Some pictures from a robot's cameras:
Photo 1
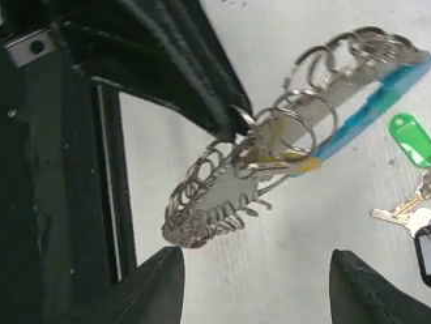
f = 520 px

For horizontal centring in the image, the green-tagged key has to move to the left.
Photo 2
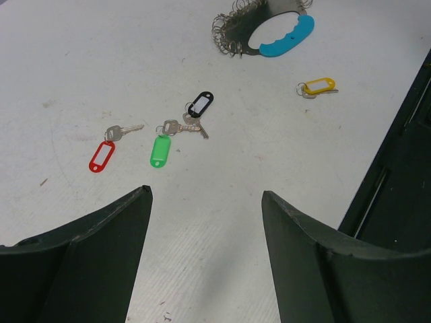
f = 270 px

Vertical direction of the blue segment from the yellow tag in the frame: up
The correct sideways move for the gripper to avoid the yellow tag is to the left.
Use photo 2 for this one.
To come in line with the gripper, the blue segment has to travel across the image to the left.
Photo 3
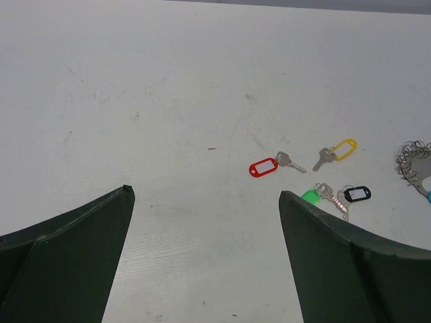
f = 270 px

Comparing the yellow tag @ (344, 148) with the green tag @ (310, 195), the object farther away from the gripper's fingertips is the yellow tag.
